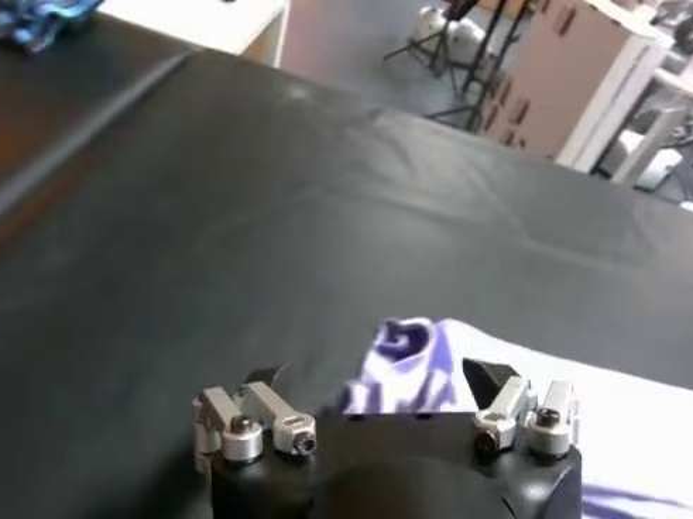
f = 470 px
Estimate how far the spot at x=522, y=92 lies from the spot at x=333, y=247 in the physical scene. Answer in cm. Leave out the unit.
155.1
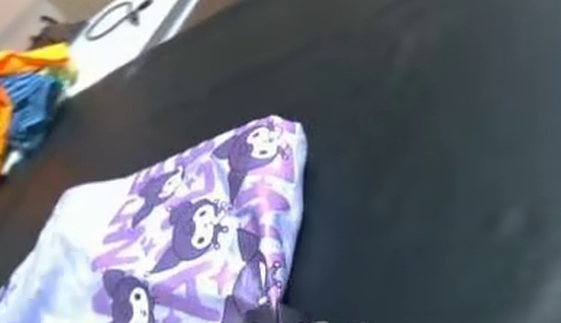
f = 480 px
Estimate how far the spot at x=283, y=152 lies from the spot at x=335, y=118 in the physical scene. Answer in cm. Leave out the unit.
5.7
